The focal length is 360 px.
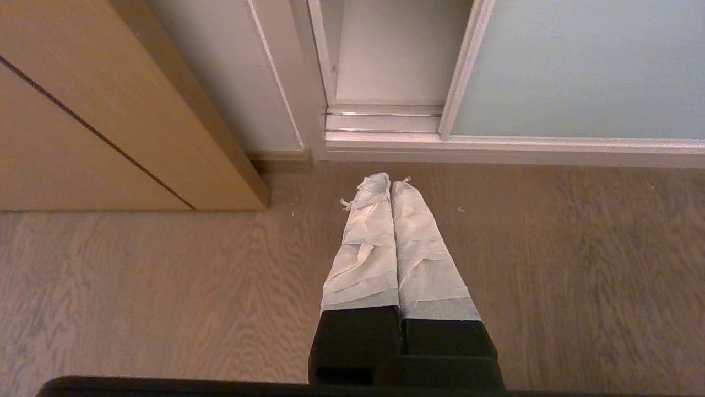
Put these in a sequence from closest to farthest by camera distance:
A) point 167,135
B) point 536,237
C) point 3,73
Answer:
point 3,73 → point 167,135 → point 536,237

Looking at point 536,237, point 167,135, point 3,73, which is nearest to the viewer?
point 3,73

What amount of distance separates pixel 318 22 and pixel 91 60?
1.161 ft

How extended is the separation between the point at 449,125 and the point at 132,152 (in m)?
0.564

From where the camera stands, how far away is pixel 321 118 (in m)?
0.719

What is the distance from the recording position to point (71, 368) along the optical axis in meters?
0.670

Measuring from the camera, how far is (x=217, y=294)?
2.376ft

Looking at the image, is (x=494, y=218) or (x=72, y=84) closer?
(x=72, y=84)

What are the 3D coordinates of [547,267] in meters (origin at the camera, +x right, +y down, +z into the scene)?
(0.391, 0.131, 0.716)

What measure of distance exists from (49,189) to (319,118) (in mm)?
528

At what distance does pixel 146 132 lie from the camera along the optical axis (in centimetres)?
48.6

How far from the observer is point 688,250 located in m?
0.717

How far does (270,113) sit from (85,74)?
295mm

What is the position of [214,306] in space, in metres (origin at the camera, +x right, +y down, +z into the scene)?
(-0.281, 0.210, 0.716)

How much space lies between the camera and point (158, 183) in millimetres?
640

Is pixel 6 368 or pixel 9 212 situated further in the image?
pixel 9 212

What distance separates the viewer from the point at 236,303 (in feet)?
2.350

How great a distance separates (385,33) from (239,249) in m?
0.606

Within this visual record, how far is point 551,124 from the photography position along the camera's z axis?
716 millimetres

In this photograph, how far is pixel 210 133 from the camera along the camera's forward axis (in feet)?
1.616

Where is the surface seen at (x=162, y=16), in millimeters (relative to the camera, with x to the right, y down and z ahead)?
(-238, -231, 439)

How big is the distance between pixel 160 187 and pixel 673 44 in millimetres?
857

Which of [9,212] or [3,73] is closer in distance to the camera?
[3,73]
